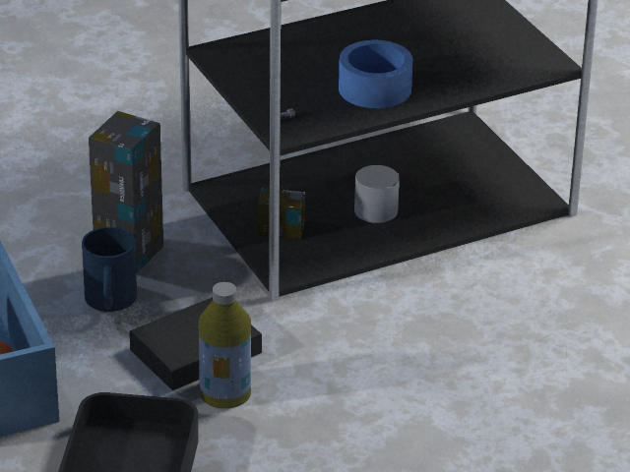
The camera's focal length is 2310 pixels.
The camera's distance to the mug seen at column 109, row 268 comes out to 10 feet.
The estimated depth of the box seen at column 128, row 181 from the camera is 10 feet.
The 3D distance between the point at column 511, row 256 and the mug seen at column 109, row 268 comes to 2 feet.
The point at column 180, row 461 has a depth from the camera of 9 feet.
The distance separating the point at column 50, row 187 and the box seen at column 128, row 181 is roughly 1 foot.
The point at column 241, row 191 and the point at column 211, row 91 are 1 foot apart.
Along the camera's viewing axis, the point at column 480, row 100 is 10 feet out.
